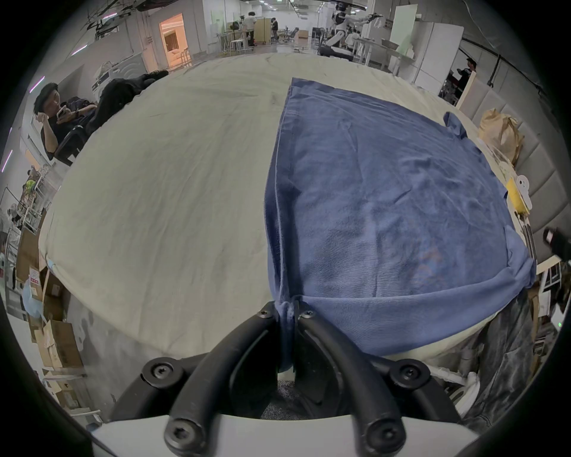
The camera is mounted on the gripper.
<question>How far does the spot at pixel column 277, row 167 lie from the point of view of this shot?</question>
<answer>Estimated at 6.5 in.</answer>
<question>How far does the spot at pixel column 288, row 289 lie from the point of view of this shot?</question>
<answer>Estimated at 4.6 in.</answer>
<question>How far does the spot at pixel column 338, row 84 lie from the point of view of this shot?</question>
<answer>Estimated at 12.2 in.</answer>
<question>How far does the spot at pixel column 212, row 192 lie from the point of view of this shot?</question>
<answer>Estimated at 6.1 in.</answer>
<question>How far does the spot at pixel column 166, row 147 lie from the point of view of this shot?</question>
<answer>Estimated at 7.5 in.</answer>
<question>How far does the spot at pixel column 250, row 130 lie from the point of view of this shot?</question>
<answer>Estimated at 7.8 in.</answer>
